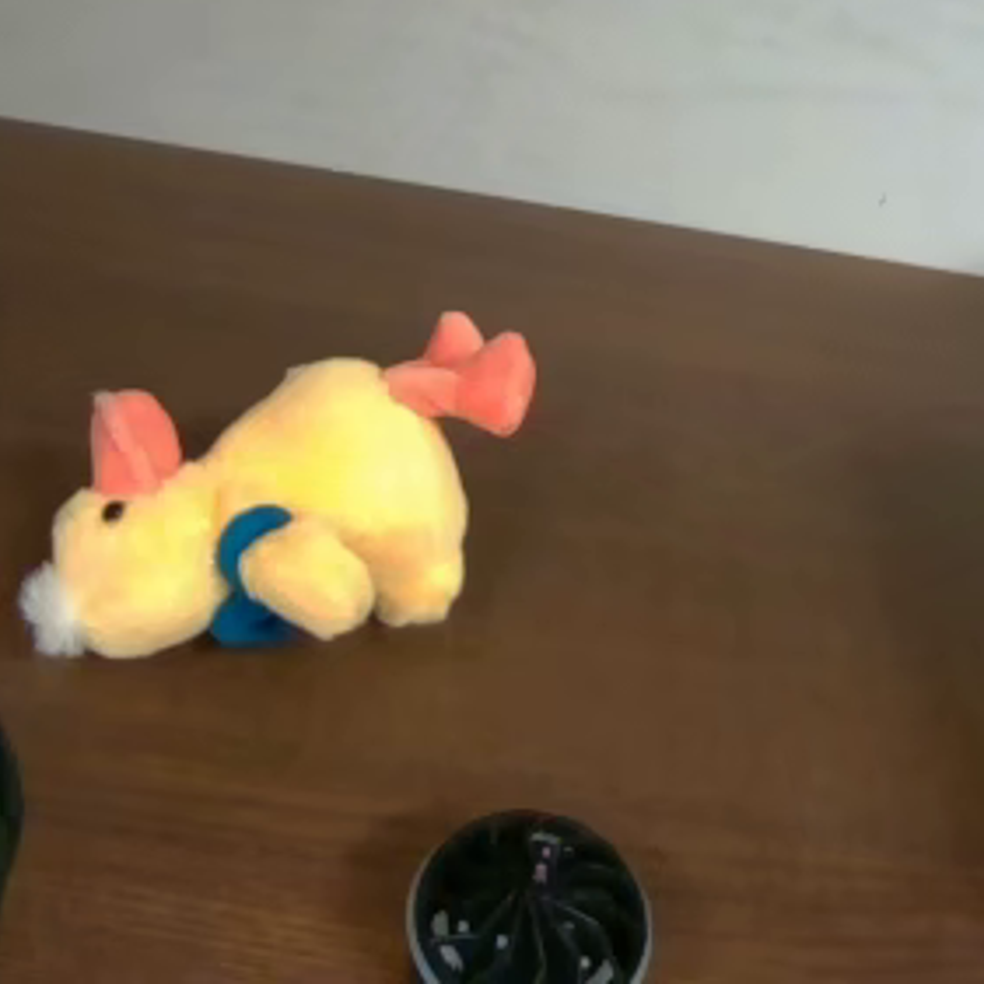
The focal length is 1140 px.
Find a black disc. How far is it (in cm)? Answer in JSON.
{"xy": [530, 908], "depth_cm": 23.7}
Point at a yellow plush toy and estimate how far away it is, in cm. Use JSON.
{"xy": [250, 544], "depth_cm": 30.1}
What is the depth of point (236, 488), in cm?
31.0
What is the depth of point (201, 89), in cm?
59.9
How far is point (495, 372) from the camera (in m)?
0.40
